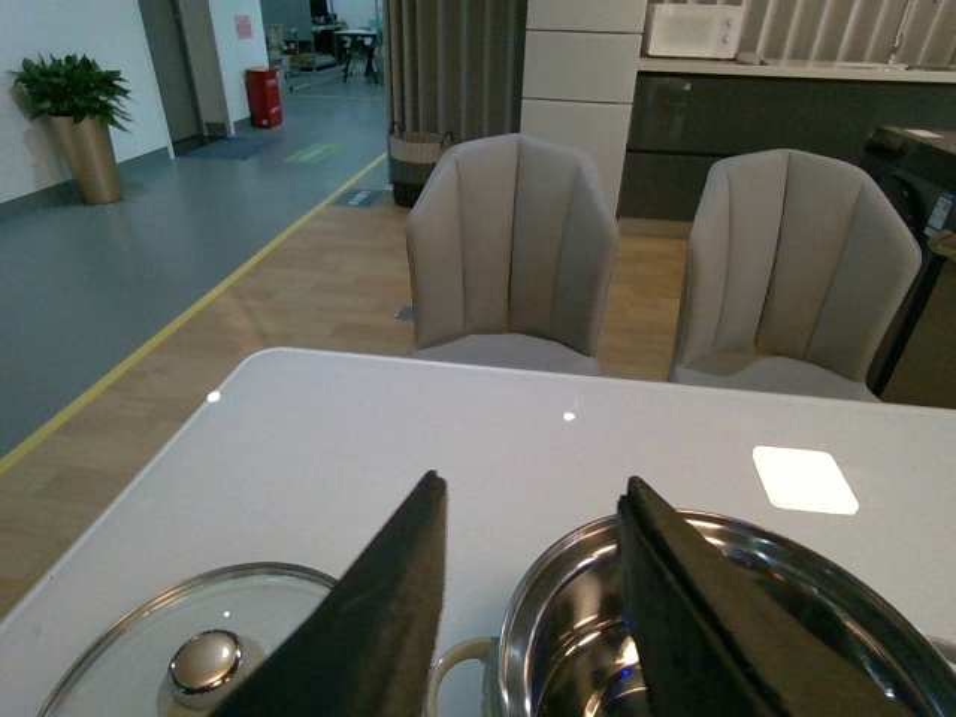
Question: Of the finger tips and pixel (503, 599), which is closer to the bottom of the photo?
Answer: pixel (503, 599)

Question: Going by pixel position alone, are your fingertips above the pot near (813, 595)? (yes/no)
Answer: yes

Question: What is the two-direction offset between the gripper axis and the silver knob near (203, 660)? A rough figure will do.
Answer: left 7 in, down 11 in

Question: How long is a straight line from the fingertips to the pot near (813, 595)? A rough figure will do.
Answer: 13 in

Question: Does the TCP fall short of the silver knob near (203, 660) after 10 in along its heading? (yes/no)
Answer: no

